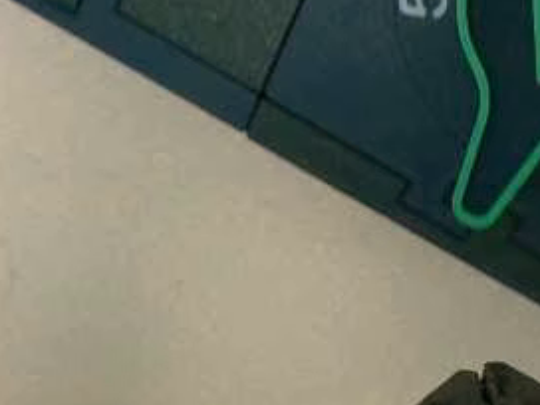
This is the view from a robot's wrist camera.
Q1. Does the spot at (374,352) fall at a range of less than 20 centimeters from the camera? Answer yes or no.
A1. no

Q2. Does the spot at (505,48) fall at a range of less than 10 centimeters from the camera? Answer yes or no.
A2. no

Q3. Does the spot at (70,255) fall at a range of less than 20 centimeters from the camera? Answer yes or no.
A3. no

